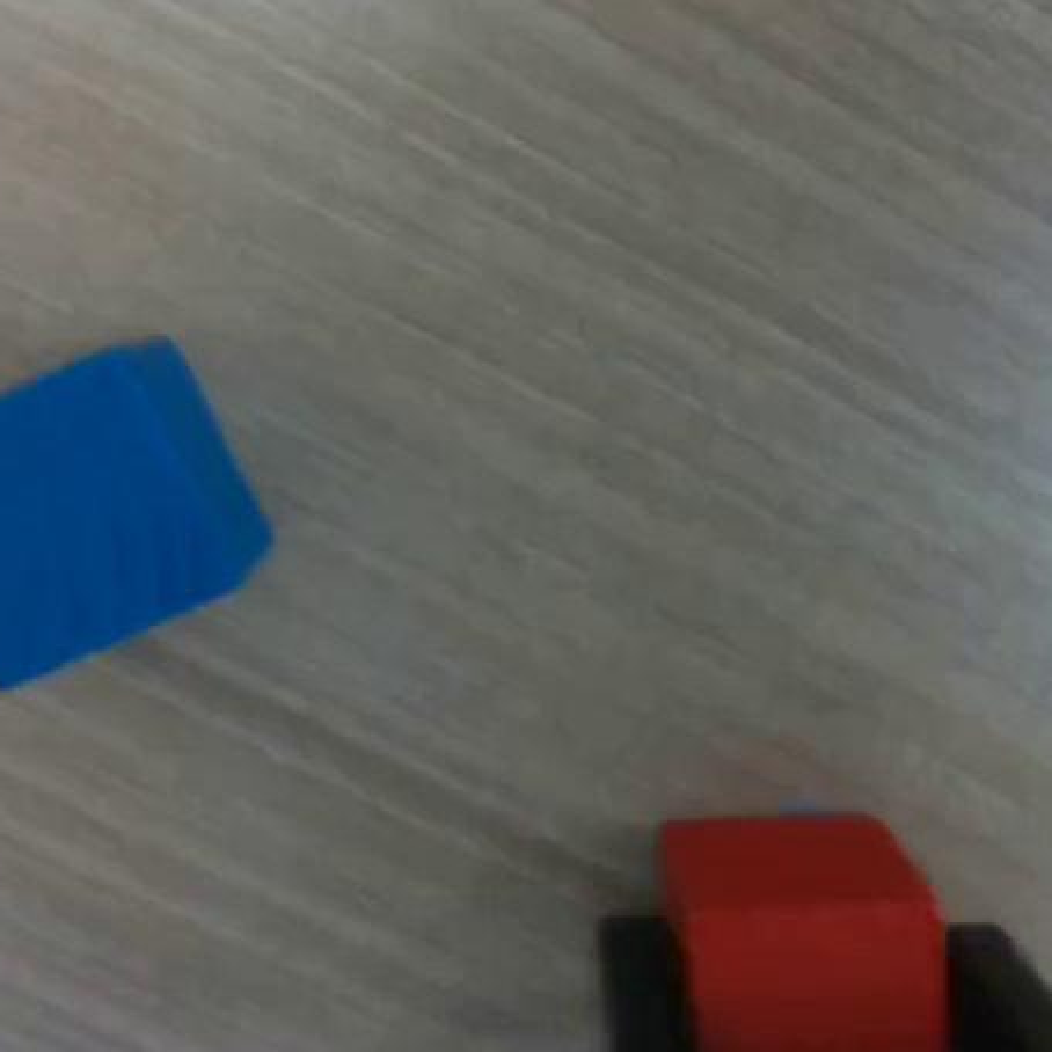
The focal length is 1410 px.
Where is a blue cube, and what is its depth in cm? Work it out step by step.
Location: (79, 508)
Edges: (18, 387), (140, 631)
Apparent span = √((140 - 18)² + (631 - 387)²) = 273 px
Physical span ≈ 2.5 cm
Depth = focal length × physical span / apparent span = 1410 × 2.5 / 273 = 12.9 cm
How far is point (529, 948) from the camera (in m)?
0.167
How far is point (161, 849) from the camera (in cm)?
16.4
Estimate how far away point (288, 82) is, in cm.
15.0
